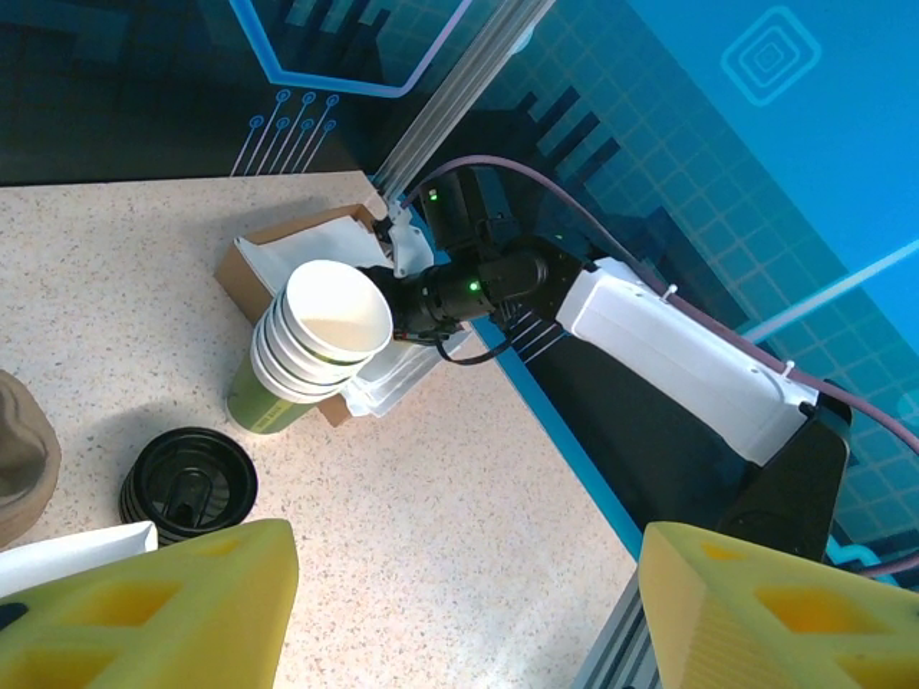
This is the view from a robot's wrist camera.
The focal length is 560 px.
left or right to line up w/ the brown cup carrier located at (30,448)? Left for the brown cup carrier located at (30,448).
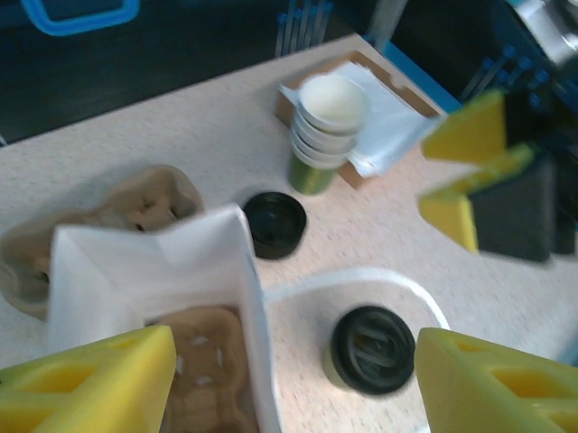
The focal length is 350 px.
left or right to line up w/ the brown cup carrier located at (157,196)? Left for the brown cup carrier located at (157,196).
